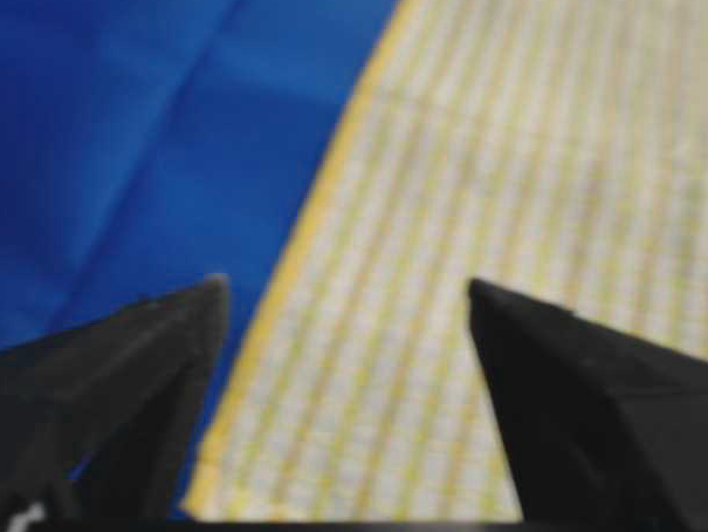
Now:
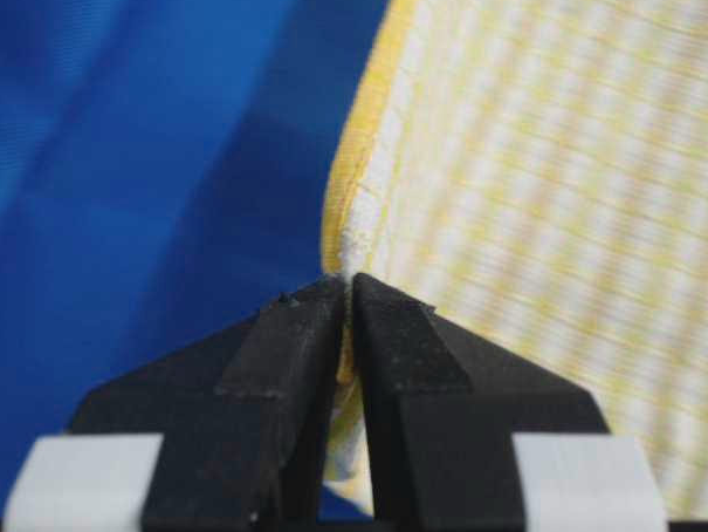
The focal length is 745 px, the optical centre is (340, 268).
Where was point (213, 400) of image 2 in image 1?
on the gripper
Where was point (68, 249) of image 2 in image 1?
hidden
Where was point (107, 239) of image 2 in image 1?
hidden
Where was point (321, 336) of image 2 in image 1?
on the gripper
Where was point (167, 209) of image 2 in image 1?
hidden
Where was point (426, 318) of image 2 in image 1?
on the gripper
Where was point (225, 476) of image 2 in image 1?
on the gripper
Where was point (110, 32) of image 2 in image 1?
[110, 225]
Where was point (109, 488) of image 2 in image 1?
moved
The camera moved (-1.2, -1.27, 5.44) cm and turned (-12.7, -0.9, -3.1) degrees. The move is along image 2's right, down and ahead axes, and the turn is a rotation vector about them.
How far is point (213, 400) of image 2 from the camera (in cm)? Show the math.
Match in image 1: it moves with the camera, so can't triangulate
Depth by eye: about 8.2 cm
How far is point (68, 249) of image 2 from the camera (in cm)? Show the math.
Match in image 1: hidden, so can't triangulate
Depth by eye: about 21.4 cm
